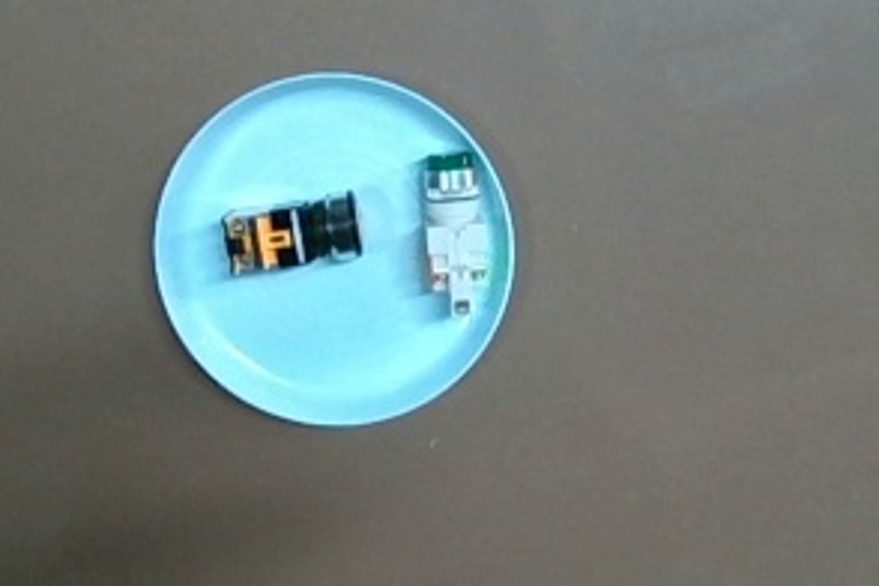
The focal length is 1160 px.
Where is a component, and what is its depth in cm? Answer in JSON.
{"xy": [294, 234], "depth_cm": 57.8}
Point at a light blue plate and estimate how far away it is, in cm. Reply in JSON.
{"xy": [327, 345], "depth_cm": 61.6}
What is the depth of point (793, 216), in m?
0.60
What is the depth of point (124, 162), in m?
0.60
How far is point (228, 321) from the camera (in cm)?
61.2
